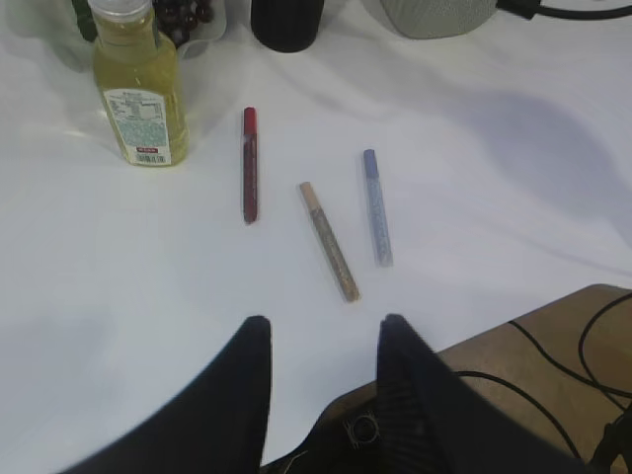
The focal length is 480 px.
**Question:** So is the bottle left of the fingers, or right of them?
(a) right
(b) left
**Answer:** b

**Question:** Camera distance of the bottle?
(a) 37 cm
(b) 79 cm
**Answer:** a

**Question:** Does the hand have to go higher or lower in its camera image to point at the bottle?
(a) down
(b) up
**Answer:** b

